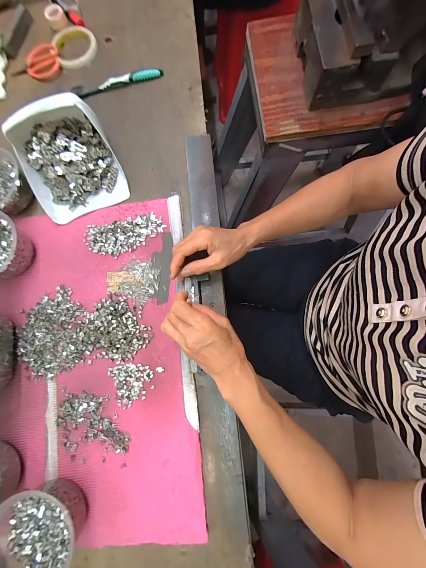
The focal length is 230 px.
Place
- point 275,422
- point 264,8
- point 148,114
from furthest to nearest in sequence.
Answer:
point 264,8 → point 148,114 → point 275,422

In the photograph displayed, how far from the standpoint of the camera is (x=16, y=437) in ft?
1.175

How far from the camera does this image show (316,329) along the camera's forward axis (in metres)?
0.431

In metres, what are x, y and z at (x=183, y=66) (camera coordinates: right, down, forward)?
(-0.062, -0.451, 0.470)

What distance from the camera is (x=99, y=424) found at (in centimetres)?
35.1

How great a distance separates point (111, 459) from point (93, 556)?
0.136m

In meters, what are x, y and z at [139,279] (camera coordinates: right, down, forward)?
(-0.125, -0.008, 0.387)

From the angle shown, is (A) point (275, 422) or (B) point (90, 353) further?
(B) point (90, 353)

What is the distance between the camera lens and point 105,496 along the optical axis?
1.099 feet

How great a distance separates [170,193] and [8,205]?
27.9 centimetres

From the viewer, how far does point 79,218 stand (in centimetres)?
41.4

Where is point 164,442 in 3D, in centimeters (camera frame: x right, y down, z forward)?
(-7.4, 24.0, 34.4)

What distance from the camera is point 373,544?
217mm

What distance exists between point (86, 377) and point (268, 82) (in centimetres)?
68.0

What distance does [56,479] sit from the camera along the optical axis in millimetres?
330

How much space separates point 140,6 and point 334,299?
76.3cm

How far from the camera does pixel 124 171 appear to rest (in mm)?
426

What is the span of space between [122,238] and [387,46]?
56.1 cm

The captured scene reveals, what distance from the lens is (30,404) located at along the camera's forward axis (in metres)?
0.366

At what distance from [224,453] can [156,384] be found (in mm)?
146

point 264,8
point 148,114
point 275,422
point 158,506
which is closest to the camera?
point 275,422

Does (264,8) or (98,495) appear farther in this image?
(264,8)
